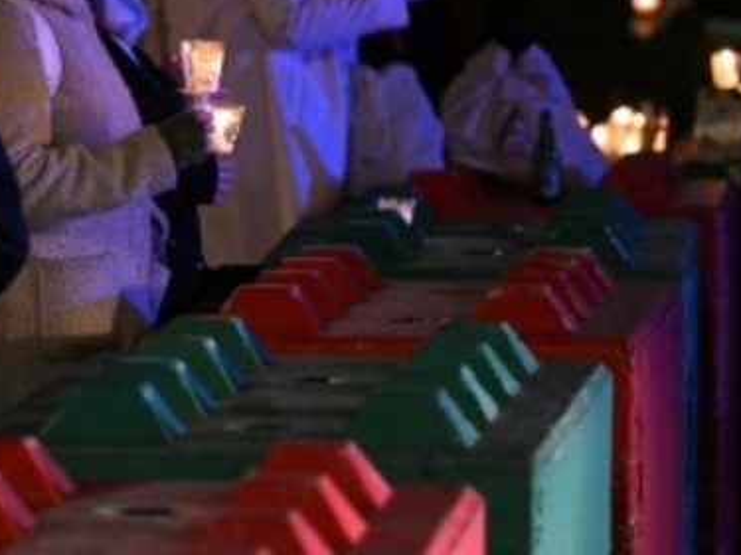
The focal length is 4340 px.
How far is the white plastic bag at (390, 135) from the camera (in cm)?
1327.3
